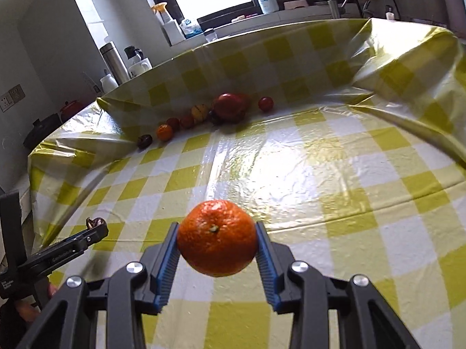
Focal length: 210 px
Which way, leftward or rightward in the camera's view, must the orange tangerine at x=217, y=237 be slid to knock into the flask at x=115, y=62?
Leftward
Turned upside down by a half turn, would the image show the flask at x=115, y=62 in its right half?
Yes
